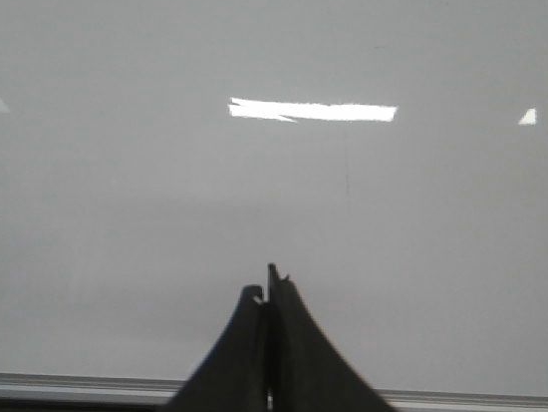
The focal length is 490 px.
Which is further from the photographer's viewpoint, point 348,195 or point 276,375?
point 348,195

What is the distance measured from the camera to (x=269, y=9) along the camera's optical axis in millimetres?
350

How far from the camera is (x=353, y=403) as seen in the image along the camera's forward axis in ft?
0.225

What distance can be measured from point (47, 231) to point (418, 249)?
0.278 meters

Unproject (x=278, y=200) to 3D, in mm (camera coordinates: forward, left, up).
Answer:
(365, -3, 4)

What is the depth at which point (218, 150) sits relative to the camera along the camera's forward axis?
360 mm

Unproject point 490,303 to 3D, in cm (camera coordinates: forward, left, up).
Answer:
(37.9, -16.3, -7.3)

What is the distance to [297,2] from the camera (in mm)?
349

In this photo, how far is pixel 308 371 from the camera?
0.254ft

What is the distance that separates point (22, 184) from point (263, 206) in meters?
0.179

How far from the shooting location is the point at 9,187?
36.1 centimetres

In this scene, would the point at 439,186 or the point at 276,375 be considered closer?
the point at 276,375

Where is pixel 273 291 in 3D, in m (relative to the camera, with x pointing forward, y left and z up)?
(0.114, 0.000, -0.020)

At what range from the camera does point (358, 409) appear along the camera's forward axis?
6.7 centimetres

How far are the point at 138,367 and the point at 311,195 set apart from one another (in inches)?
7.38

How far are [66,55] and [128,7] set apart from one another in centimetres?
5.7

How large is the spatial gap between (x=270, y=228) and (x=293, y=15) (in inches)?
6.15

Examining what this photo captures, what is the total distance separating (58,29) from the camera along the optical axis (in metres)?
0.349

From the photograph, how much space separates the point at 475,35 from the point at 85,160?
0.299 m

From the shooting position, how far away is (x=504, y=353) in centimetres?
38.5
